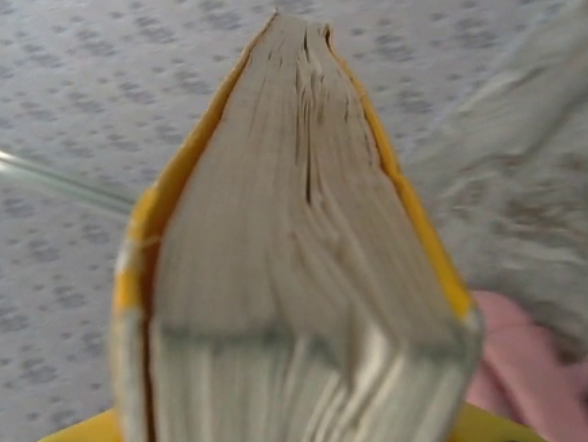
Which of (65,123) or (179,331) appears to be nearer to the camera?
(179,331)

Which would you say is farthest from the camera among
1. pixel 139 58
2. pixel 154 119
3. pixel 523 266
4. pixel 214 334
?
pixel 154 119

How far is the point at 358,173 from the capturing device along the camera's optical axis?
7.8 centimetres

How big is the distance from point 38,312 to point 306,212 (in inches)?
32.20

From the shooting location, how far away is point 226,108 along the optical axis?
87 millimetres

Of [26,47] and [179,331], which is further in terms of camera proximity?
[26,47]

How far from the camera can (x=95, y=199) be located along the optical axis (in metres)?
0.89

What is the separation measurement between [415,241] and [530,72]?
1.676ft

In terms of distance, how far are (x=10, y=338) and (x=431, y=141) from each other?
641mm

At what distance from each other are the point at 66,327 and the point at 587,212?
0.70 metres

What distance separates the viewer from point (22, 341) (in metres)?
0.75

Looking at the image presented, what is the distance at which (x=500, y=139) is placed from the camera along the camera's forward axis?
0.52 meters

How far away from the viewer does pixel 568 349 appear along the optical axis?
1.220 ft

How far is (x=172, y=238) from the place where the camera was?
64 millimetres

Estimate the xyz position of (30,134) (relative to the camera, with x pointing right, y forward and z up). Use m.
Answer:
(-0.417, 0.810, 0.137)

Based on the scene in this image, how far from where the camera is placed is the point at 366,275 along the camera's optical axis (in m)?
0.06

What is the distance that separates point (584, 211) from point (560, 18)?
0.697 feet

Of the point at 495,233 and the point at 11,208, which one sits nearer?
the point at 495,233

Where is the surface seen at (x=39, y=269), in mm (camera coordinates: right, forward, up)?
(-396, 810, -76)

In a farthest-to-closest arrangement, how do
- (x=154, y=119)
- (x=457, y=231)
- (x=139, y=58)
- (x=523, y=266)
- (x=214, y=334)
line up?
(x=154, y=119) > (x=139, y=58) > (x=457, y=231) > (x=523, y=266) > (x=214, y=334)

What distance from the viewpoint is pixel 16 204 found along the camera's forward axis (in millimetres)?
840

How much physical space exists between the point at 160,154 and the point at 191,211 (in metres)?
0.78

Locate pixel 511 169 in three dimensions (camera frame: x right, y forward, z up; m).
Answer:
(0.201, 0.491, 0.048)
